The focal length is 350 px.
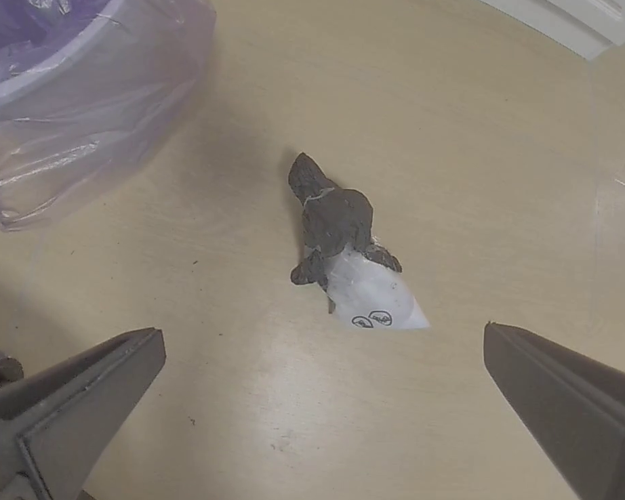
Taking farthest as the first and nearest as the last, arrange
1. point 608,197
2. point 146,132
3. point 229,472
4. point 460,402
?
point 608,197 → point 460,402 → point 229,472 → point 146,132

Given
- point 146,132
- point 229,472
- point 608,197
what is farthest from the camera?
point 608,197

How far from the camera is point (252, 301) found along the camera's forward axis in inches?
16.39

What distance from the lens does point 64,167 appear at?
229 mm

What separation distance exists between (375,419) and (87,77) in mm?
463

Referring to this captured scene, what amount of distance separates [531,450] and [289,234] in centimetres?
49.5

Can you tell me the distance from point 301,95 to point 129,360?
428 mm

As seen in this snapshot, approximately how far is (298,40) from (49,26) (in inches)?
12.89

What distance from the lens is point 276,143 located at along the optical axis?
43.0 centimetres

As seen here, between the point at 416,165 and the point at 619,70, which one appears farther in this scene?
the point at 619,70

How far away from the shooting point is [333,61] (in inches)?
17.70

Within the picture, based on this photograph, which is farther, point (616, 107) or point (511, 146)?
point (616, 107)

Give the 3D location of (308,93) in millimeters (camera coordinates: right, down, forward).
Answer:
(-6, -208, 441)

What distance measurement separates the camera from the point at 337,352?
43.1cm

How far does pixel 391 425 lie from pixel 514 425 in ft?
0.652

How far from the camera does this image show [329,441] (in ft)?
1.390

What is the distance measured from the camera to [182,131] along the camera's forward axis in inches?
16.12

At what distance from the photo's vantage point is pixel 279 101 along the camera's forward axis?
1.421ft

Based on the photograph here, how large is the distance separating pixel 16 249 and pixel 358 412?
464mm

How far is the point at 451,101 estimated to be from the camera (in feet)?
1.573

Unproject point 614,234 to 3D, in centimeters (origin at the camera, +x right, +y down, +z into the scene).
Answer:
(54.9, 0.3, 52.8)

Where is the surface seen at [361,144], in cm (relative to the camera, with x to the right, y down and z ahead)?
(6.6, -13.8, 45.0)

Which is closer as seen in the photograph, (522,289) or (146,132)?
(146,132)
